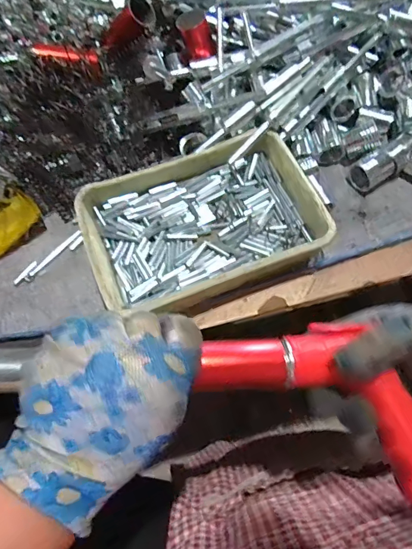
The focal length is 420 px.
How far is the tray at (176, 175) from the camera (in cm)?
38.4
